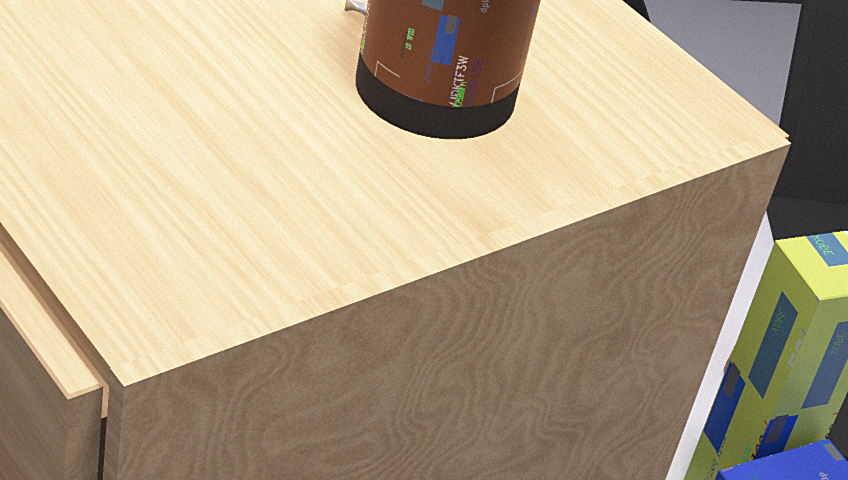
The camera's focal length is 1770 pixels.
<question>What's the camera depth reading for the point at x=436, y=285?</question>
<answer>Approx. 23.3in</answer>
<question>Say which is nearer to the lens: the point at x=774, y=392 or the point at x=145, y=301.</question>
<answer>The point at x=145, y=301</answer>
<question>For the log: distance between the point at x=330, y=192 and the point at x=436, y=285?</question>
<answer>Approx. 2.0in</answer>
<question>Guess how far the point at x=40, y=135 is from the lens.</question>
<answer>Approx. 23.9in</answer>
